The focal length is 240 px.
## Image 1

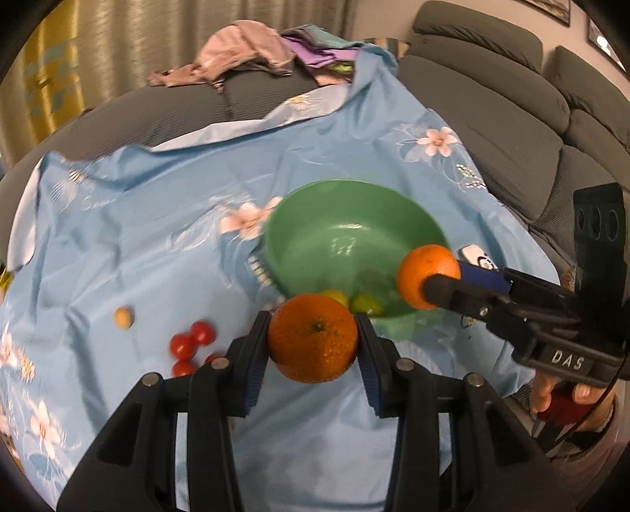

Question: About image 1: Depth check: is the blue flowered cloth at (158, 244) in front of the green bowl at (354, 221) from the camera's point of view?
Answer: Yep

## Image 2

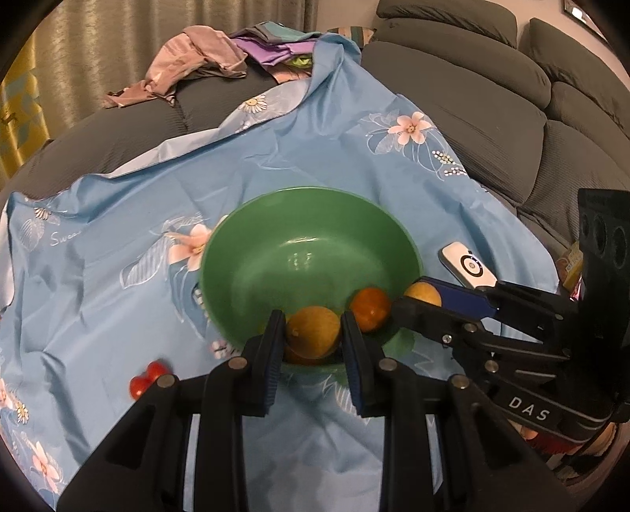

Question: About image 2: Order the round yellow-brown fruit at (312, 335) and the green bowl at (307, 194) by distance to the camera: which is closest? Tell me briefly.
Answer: The closer one is the round yellow-brown fruit.

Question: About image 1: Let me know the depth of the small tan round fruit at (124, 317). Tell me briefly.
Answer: It's roughly 221 mm from the lens.

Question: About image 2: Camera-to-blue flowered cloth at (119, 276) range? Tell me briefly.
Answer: I'd estimate 239 mm.

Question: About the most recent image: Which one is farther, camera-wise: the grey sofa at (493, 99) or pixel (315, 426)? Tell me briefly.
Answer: The grey sofa at (493, 99) is farther.

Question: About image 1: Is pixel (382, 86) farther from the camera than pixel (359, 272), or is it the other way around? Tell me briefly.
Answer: Pixel (382, 86) sits farther back.

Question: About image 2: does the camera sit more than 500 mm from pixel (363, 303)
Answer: Nope

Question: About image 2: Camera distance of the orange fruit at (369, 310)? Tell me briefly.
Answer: I'd say 220 mm.

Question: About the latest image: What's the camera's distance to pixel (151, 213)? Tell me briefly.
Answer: Looks like 358 mm.

